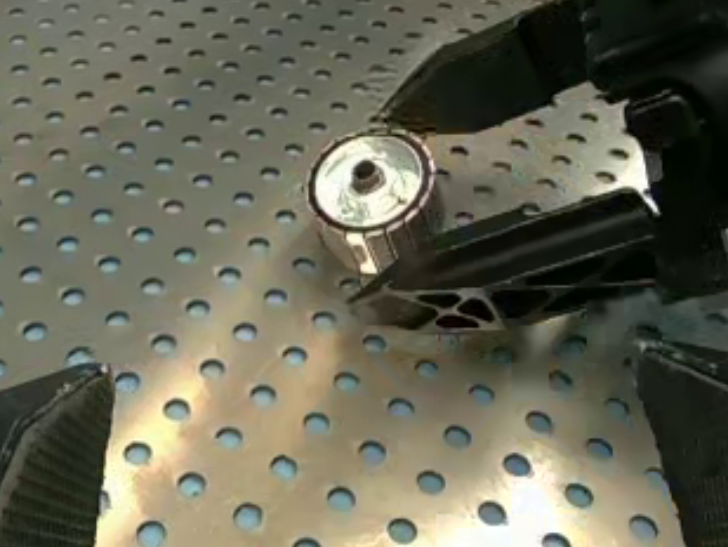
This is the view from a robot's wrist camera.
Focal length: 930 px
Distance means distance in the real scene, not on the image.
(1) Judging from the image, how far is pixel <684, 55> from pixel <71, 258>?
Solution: The straight-line distance between pixel <684, 55> and pixel <71, 258> is 162 millimetres.
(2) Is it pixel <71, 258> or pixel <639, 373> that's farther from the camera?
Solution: Out of pixel <71, 258> and pixel <639, 373>, the one further from the camera is pixel <71, 258>.
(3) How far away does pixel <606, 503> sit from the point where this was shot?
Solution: Pixel <606, 503> has a depth from the camera of 217 millimetres.
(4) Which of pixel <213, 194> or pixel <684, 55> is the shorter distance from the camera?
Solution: Of pixel <213, 194> and pixel <684, 55>, the lower depth value goes to pixel <684, 55>.
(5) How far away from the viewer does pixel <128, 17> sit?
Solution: The depth of pixel <128, 17> is 338 millimetres.
